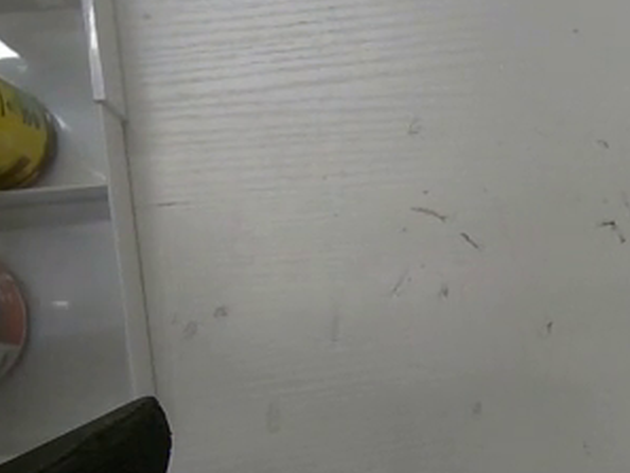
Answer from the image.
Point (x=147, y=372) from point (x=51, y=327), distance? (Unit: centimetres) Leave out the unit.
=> 4.4
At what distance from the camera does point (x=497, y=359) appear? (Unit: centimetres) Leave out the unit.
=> 36.9
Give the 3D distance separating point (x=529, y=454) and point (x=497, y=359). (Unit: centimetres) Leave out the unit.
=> 4.7
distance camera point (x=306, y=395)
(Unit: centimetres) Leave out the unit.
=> 36.9
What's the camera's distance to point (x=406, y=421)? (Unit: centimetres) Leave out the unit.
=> 36.8
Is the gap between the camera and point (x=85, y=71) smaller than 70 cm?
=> yep
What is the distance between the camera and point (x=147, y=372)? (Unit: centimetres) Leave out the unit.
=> 36.5
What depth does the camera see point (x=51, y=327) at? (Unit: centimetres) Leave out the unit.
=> 37.0
